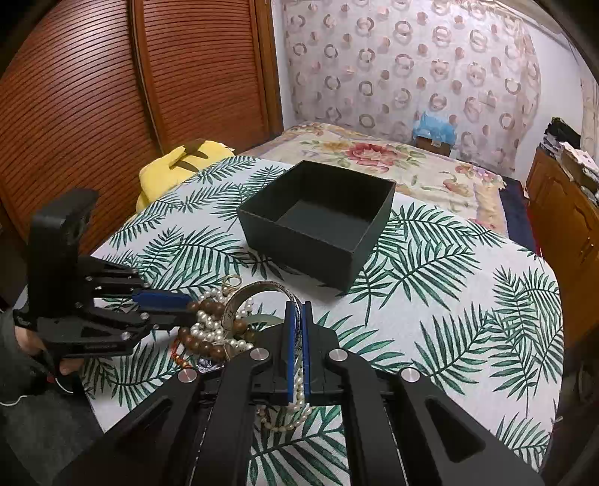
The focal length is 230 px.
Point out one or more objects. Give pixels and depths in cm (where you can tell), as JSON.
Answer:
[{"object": "floral cover", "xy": [393, 160], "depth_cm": 102.7}, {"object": "yellow plush toy", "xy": [179, 168], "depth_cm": 64.8}, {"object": "silver bangle", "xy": [258, 289]}]

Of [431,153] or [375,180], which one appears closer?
[375,180]

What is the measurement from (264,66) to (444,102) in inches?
56.56

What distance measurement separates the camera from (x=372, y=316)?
193 mm

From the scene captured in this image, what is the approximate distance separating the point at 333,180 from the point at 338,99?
2.017 metres

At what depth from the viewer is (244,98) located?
104.1cm

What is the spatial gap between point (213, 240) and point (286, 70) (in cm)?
230.6

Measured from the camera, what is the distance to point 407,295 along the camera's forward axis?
0.665ft

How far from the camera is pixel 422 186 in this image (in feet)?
2.825

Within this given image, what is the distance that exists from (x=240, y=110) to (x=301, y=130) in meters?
0.404

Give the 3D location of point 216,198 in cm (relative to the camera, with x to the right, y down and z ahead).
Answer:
(-13.4, -8.9, 35.6)

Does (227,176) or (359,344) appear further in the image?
(227,176)

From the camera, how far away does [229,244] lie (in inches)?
10.85

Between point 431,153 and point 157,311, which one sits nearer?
point 157,311

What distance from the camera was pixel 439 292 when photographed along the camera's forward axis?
7.85 inches

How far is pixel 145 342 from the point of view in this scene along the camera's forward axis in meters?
0.186

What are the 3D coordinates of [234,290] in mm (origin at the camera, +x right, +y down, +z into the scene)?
(-64, 38, 223)

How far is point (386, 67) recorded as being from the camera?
1.346 m
